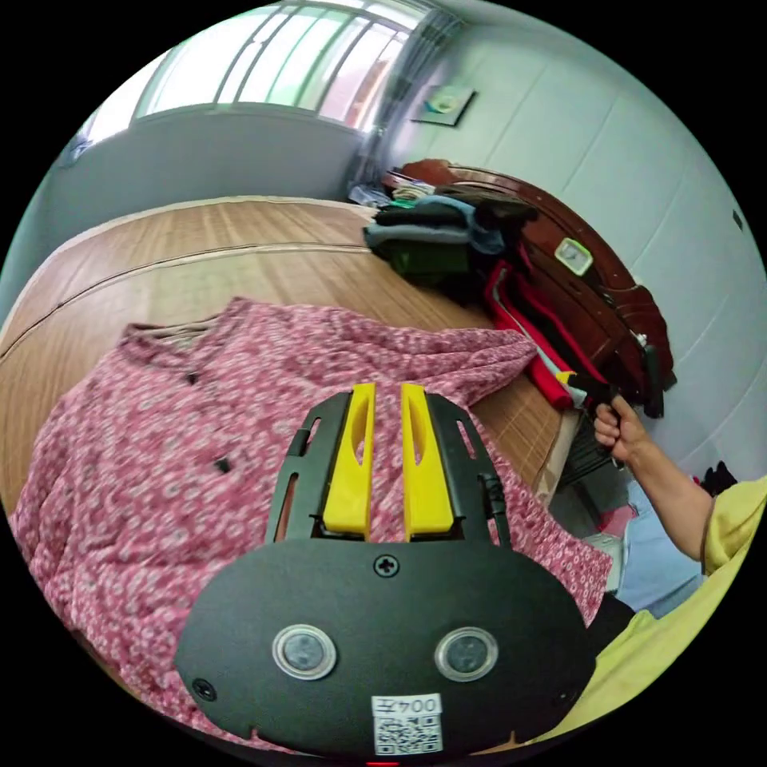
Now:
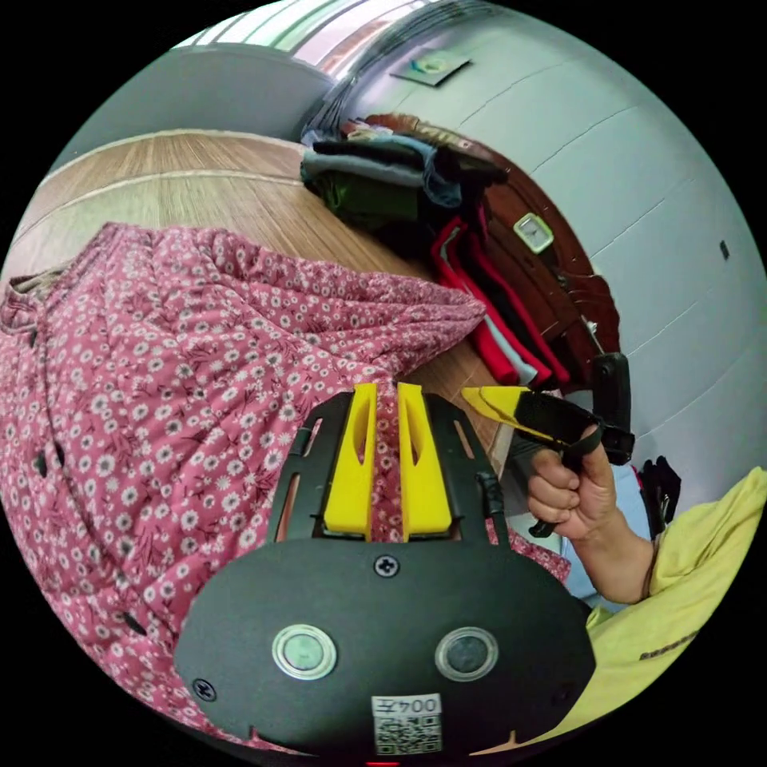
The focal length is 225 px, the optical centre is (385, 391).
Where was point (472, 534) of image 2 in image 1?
on the gripper
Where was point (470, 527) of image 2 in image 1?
on the gripper
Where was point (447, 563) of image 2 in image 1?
on the gripper
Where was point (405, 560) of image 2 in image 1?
on the gripper
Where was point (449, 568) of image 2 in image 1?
on the gripper
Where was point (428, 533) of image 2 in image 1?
on the gripper
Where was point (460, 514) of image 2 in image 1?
on the gripper
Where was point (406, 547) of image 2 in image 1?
on the gripper
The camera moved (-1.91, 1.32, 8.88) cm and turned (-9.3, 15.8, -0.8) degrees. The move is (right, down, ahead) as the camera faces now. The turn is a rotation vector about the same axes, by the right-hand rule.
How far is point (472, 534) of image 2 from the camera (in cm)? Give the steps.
Match in image 1: it moves with the camera, so can't triangulate
Depth ~ 5.8 cm
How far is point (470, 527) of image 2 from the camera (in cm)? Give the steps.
Match in image 1: it moves with the camera, so can't triangulate
Depth ~ 6.0 cm
